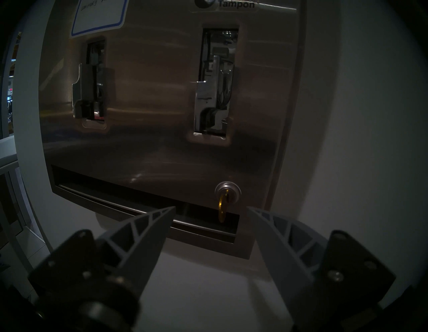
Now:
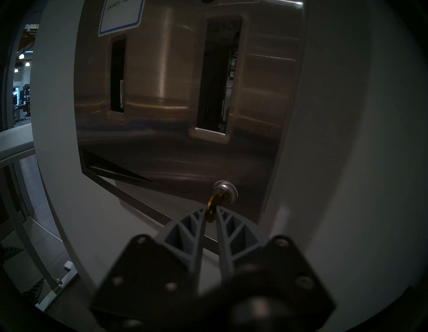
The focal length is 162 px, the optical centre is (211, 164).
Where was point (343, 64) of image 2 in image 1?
[355, 53]
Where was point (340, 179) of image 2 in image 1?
[354, 196]
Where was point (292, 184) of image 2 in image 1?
[296, 205]
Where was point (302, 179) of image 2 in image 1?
[308, 199]
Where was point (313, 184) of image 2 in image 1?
[322, 204]
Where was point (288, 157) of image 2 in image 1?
[290, 171]
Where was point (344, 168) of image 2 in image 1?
[360, 184]
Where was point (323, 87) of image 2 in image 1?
[332, 81]
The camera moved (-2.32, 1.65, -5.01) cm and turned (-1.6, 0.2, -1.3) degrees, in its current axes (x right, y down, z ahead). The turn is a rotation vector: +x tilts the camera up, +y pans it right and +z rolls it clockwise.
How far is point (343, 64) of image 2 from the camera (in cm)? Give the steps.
Same point in image 1: (355, 53)
Lens distortion: too large to triangulate
Depth by eye ≈ 17.7 cm
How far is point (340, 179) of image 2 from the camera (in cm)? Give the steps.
Same point in image 1: (354, 196)
Lens distortion: too large to triangulate
Depth by eye ≈ 22.6 cm
